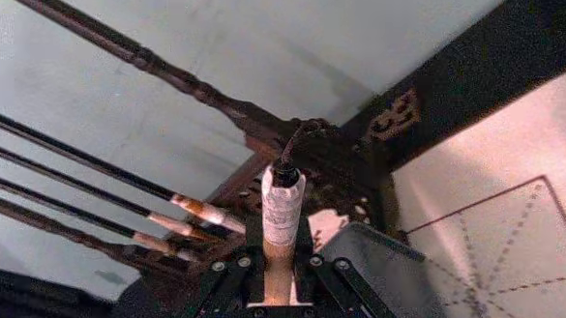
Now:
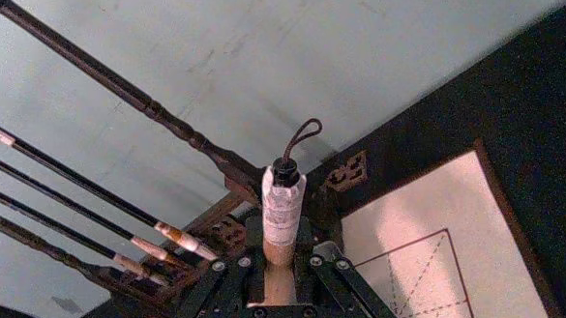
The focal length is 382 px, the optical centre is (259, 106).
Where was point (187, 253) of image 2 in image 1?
[213, 226]
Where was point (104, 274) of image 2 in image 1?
[129, 252]
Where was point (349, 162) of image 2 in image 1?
[395, 105]
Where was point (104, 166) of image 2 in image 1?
[119, 137]
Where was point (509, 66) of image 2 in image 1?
out of view
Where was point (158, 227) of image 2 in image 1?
[175, 201]
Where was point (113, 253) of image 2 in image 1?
[132, 232]
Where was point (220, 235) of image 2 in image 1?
[248, 203]
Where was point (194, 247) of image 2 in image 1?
[221, 220]
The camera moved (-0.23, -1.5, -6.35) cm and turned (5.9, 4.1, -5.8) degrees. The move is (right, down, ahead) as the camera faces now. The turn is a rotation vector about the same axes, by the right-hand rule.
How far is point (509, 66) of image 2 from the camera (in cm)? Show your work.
In image 1: out of view, so can't triangulate
Depth by eye ≈ 30.9 cm
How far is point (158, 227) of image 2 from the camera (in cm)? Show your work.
In image 1: (175, 201)
Lens distortion: small
With the camera's turn undone = (175, 201) rotated by (-5.9, -4.1, 5.8) degrees = (131, 235)
Disparity in x = 131 - 158 = -27 px
Pixels from centre = 131 - 259 = -128 px
Depth = (focal length · move right - pixels from centre · move ahead) / disparity = (382 · (-0.23) - (-128) · (-6.35)) / (-27) = (-87.86 - 812.8) / (-27) = -900.66 / (-27) = 33.4 cm
